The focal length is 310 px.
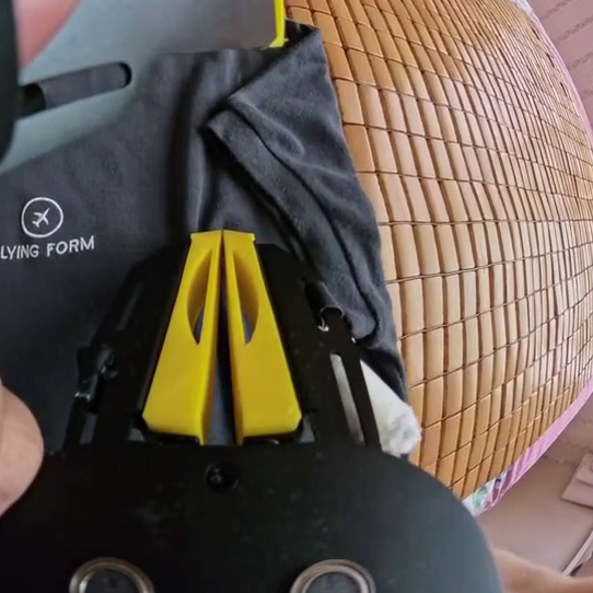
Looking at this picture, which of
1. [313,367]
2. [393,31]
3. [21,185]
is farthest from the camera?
[393,31]

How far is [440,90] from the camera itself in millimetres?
271

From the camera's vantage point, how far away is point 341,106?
0.712 ft

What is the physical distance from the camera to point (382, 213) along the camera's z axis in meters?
0.227

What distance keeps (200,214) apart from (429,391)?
228 mm

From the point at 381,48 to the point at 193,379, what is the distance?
336mm

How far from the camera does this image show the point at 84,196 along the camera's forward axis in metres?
0.148

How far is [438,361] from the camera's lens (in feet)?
0.831

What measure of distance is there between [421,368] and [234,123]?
232 millimetres

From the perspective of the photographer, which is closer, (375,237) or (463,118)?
(375,237)

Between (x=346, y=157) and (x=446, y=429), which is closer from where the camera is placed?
(x=346, y=157)

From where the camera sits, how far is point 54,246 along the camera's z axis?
0.140 m

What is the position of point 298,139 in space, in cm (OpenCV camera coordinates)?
(0.5, -10.7, 19.6)

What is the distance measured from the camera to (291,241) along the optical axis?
0.638ft

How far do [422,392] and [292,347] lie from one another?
0.211 metres

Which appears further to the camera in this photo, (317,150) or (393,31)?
(393,31)

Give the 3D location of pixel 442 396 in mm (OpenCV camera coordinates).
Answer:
(130, 90, 259)

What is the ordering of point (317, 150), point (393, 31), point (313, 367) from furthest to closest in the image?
point (393, 31) > point (317, 150) > point (313, 367)

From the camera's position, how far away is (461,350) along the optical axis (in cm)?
26.5

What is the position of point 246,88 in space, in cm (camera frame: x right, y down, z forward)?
(-2.9, -14.4, 18.0)

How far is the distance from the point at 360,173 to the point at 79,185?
19.9 cm

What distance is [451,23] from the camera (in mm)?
300

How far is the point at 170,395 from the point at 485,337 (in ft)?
0.996
